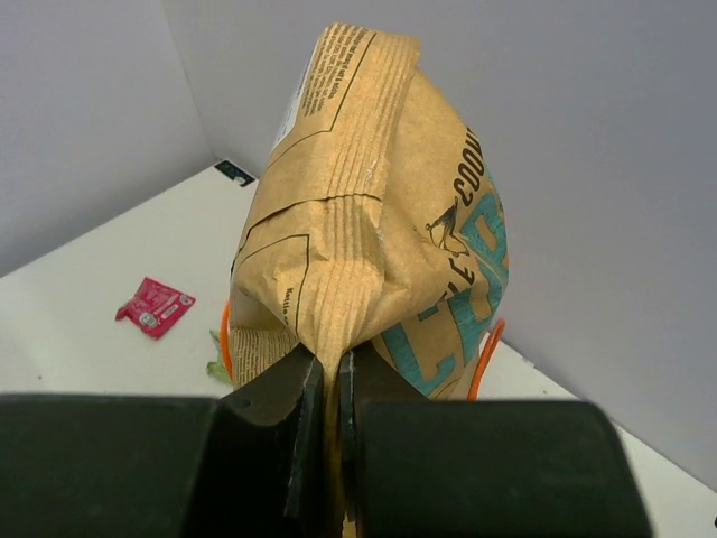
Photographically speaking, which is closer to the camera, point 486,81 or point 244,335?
point 244,335

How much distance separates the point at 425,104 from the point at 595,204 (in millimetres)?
335

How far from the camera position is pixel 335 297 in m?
0.11

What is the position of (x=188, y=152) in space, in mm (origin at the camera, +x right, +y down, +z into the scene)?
(-365, -263, 936)

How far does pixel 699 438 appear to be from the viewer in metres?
0.47

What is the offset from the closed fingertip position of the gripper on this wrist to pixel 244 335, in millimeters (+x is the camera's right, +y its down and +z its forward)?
(-33, 4, 0)

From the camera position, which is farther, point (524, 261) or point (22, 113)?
point (22, 113)

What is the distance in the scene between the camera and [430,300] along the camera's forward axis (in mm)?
125

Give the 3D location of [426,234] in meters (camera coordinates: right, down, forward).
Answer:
(0.020, -0.012, 0.133)

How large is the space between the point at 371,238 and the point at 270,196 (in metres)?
0.04

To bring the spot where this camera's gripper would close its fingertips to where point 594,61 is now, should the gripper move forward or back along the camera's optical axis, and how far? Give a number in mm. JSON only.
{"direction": "forward", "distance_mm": 195}

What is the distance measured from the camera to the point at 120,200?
2.887 feet

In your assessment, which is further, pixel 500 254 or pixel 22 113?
pixel 22 113

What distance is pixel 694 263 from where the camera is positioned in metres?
0.38

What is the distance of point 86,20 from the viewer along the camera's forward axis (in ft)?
2.25

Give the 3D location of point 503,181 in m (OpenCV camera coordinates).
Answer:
(0.156, -0.102, 0.472)

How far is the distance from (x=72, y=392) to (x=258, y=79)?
1.774 feet

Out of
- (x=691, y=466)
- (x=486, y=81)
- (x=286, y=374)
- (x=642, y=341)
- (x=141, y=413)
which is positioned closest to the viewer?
(x=141, y=413)

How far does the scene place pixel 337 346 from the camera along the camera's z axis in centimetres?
10.5

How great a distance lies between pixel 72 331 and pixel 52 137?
0.34m

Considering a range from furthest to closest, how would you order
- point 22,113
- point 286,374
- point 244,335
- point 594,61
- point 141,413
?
point 22,113 → point 594,61 → point 244,335 → point 286,374 → point 141,413

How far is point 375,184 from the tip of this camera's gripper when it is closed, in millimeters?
51

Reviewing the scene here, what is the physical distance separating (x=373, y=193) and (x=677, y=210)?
14.04 inches

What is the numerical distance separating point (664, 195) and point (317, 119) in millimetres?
351

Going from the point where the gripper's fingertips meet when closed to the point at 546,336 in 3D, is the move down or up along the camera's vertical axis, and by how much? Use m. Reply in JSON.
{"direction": "down", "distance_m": 0.062}

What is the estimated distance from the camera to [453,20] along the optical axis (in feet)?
1.34

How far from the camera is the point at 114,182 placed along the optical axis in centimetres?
85.2
